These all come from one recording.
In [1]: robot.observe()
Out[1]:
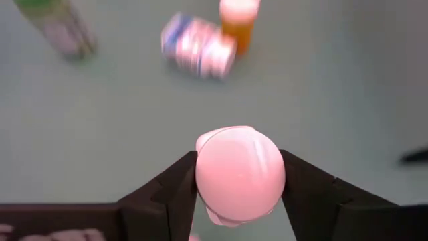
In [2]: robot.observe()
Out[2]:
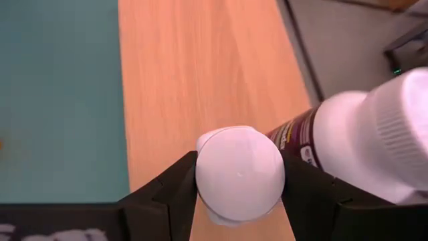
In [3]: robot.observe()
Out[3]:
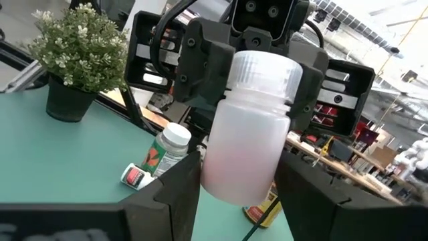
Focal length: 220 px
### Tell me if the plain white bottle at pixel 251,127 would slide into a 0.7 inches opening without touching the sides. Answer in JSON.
{"estimate": false}

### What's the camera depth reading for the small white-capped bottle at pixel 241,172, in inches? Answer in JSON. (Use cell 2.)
{"estimate_in": 3.5}

